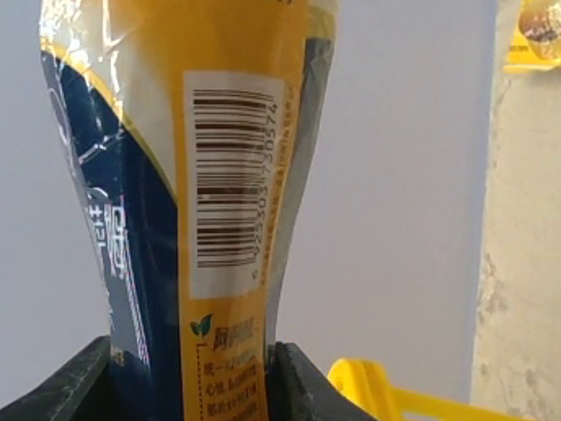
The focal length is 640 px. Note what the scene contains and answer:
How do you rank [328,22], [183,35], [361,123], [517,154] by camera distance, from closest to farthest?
[183,35]
[328,22]
[517,154]
[361,123]

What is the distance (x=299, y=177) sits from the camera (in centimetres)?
12.0

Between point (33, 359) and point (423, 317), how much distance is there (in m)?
0.415

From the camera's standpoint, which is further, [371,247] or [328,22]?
[371,247]

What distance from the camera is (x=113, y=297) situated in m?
0.107

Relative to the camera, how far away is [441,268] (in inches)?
28.34

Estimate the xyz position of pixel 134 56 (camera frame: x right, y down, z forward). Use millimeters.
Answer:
(-23, -24, 100)

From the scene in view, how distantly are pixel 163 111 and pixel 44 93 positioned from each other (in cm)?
57.7

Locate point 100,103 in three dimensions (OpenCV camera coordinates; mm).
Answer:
(-29, -17, 102)

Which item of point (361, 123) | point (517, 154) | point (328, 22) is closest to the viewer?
point (328, 22)

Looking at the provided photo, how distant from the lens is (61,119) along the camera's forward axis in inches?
4.35

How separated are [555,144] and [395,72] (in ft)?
0.664

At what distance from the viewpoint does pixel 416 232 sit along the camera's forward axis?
28.36 inches

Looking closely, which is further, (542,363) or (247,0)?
(542,363)

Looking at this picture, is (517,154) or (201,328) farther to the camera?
(517,154)

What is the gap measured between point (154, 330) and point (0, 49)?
1.984 ft

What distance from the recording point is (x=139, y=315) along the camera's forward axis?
0.336ft

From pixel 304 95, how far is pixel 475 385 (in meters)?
0.634

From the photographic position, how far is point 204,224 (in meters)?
0.102

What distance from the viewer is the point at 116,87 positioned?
101 millimetres

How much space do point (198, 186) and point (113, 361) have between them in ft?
0.117

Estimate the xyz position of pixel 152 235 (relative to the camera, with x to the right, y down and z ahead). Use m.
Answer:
(-0.021, 0.004, 0.101)

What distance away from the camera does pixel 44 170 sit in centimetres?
62.1
